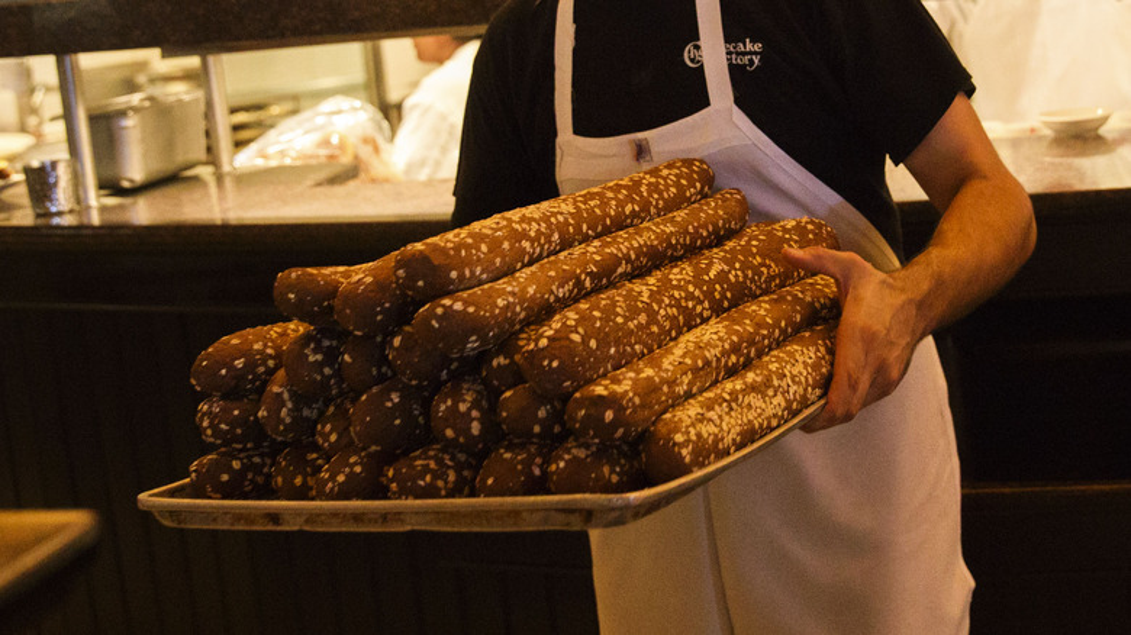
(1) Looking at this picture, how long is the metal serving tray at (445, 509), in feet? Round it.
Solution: 2 ft
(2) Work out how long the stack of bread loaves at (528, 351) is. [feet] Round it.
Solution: 2 ft
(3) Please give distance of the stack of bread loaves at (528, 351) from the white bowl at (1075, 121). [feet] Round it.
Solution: 6 ft
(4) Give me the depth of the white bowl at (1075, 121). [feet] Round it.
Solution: 10 ft
